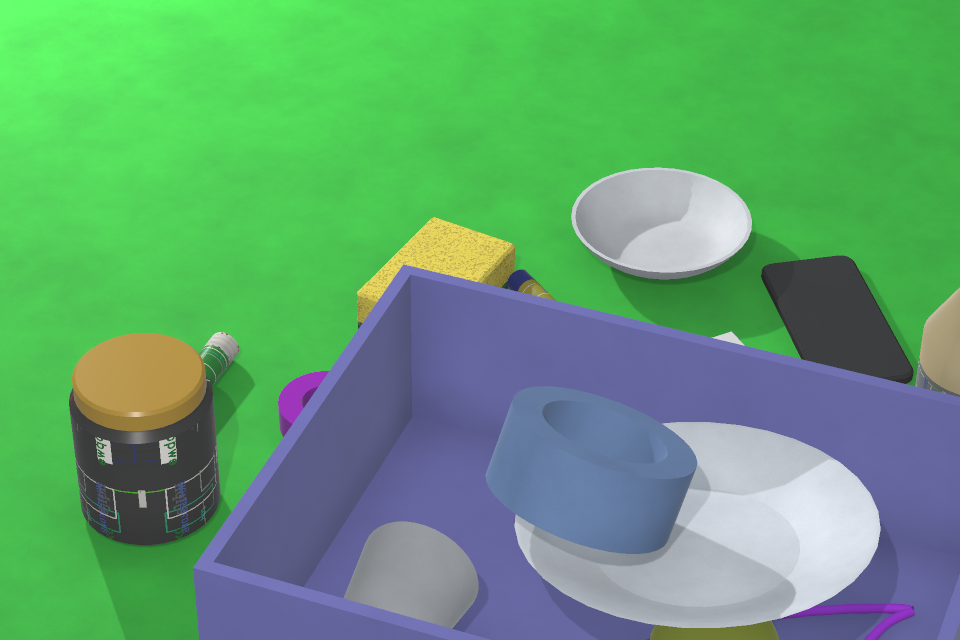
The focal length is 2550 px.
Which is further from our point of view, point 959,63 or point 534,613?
point 959,63

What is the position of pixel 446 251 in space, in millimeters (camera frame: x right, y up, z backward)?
(-23, 48, -1773)

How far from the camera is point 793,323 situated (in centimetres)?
175.1

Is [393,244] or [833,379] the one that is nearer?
[833,379]

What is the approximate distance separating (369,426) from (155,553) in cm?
15.4

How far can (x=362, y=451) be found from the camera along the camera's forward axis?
1596 millimetres

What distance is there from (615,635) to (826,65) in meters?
0.673

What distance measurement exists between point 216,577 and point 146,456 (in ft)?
0.532

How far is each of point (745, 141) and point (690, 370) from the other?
0.418m

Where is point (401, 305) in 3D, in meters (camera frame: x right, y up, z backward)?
(-0.049, 0.009, -1.602)

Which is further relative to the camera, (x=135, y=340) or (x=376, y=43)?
(x=376, y=43)

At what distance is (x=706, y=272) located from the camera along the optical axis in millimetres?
1810

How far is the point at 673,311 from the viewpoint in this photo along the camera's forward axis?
1.774 m

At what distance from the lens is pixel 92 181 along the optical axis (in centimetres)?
189.5

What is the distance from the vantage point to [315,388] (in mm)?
1676

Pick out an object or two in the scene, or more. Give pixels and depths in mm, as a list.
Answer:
- plate (729, 538): 1476 mm

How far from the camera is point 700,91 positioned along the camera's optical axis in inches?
78.67

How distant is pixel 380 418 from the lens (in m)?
1.615
